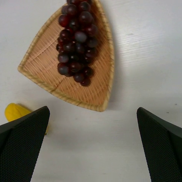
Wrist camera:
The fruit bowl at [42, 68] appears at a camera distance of 343 mm.
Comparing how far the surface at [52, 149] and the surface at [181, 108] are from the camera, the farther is the surface at [52, 149].
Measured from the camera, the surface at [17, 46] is 384 mm away.
